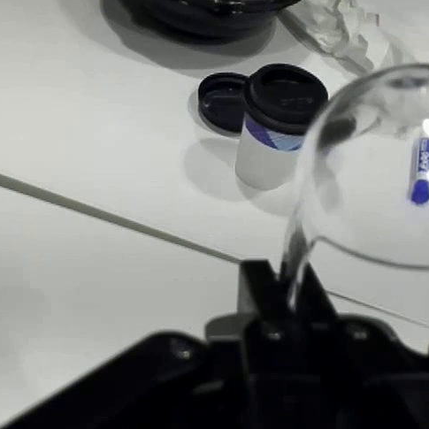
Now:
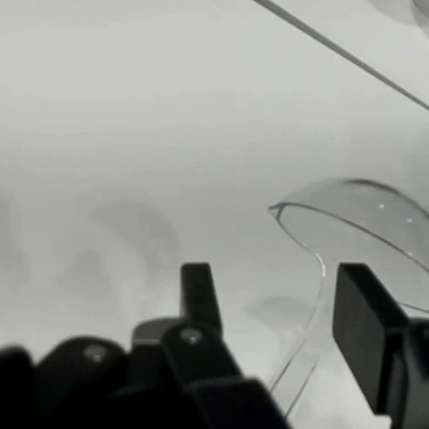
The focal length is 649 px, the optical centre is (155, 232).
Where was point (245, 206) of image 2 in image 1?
hidden
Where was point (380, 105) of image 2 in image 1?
[226, 282]
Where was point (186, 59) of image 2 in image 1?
[52, 291]
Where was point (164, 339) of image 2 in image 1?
on the gripper
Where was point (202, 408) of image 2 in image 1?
on the gripper
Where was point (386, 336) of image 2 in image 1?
on the gripper
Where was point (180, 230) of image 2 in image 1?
out of view
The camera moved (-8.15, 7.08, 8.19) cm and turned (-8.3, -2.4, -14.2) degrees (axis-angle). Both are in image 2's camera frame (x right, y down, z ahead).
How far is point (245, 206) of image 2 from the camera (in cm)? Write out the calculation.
In image 1: hidden, so can't triangulate
Depth by eye ~ 39.8 cm
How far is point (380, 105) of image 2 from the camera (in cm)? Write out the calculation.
In image 1: (226, 282)
Lens distortion: small
Corrected for the turn = (226, 282) rotated by (8.3, 2.4, 14.2) degrees = (250, 208)
Disparity in x = 250 - 380 = -130 px
Pixels from centre = 250 - 155 = 95 px
Depth = (focal length * move right - pixels from centre * move ahead) / disparity = (649 * (-8.15) - 95 * 8.19) / (-130) = (-5289.35 - 778.05) / (-130) = -6067.4 / (-130) = 46.7 cm
